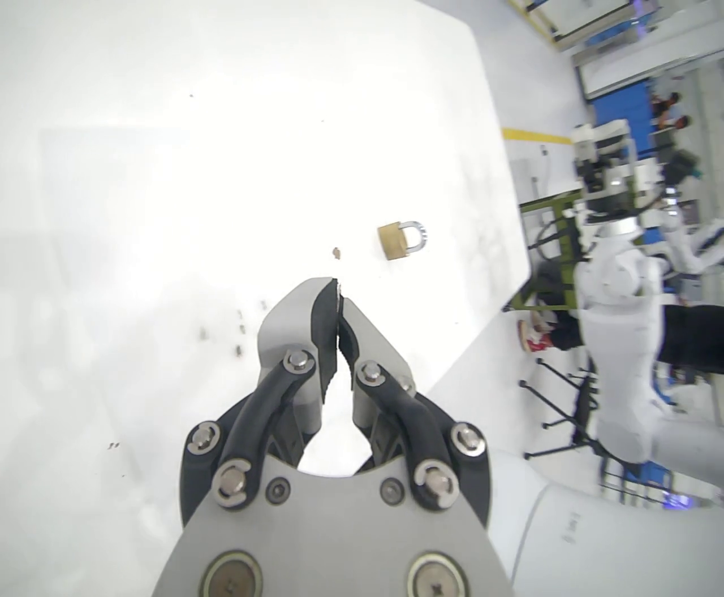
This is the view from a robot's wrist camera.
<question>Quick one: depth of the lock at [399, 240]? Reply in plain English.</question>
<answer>13.1 inches from the camera.</answer>
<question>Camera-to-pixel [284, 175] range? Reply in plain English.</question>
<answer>Depth: 10.6 inches.</answer>
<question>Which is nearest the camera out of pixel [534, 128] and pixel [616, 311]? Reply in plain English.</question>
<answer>Pixel [616, 311], I think.</answer>
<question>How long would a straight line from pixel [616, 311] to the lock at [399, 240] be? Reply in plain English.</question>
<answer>About 15.4 inches, straight-line.</answer>
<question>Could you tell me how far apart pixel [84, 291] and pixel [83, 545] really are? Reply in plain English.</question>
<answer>Roughly 6.9 inches.</answer>
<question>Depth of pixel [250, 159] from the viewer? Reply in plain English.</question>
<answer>Looks like 9.8 inches.</answer>
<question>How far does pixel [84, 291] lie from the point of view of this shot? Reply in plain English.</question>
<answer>6.8 inches, roughly.</answer>
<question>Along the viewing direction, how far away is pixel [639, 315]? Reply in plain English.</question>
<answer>About 15.1 inches.</answer>
